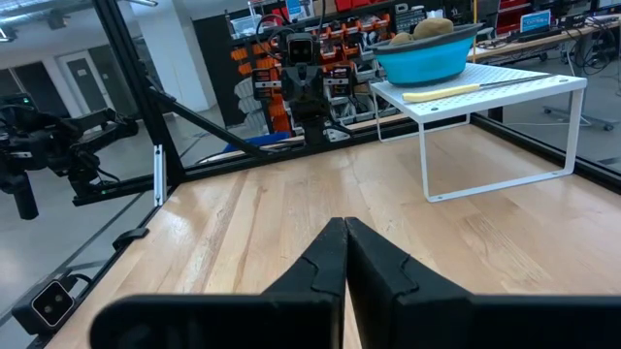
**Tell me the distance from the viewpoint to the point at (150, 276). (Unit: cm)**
The camera is 44.9 cm from the point at (150, 276).

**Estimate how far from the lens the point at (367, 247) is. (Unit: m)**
0.080 m.

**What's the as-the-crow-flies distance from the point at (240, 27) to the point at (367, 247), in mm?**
About 3184 mm.

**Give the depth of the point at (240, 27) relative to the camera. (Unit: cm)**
About 286.4 cm.

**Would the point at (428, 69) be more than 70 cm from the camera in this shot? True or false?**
False.

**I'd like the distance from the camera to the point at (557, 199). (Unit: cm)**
Looks like 40.8 cm.

